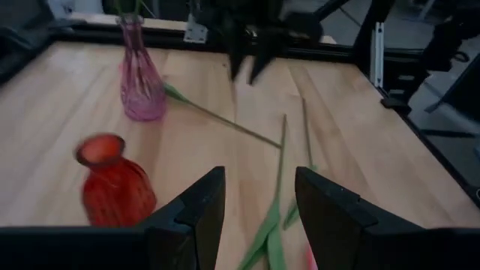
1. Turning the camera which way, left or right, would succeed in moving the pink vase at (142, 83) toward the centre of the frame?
left
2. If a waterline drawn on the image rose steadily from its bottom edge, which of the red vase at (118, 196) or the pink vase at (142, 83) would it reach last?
the pink vase
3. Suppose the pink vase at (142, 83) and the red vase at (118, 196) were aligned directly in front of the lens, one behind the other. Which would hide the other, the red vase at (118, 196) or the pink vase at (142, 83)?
the red vase
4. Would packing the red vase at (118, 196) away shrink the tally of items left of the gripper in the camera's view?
yes
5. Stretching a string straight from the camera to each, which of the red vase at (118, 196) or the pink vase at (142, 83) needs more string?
the pink vase
